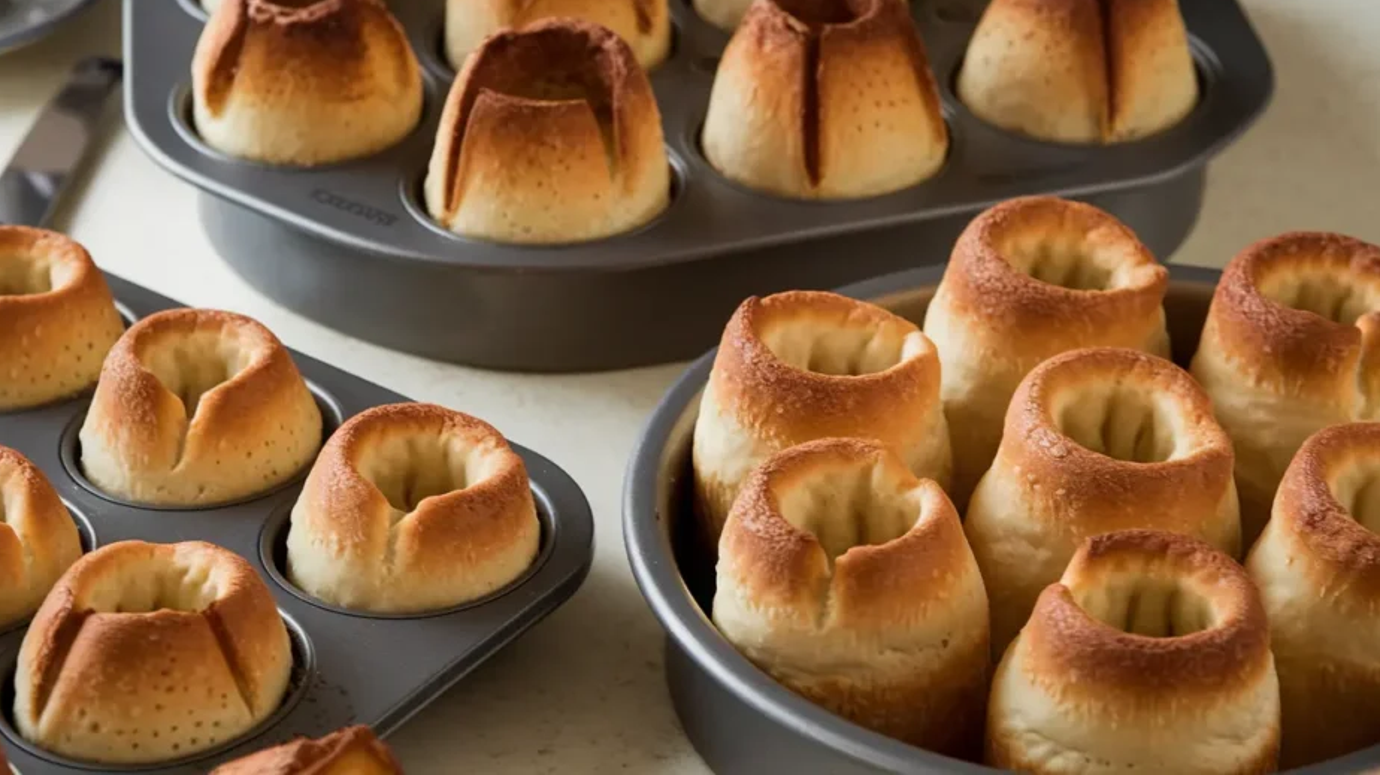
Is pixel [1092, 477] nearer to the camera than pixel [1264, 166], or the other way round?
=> pixel [1092, 477]
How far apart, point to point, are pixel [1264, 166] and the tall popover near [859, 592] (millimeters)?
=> 414
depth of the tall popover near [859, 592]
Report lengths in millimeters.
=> 778
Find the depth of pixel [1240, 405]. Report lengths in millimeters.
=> 859
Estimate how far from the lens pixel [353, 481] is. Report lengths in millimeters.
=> 841
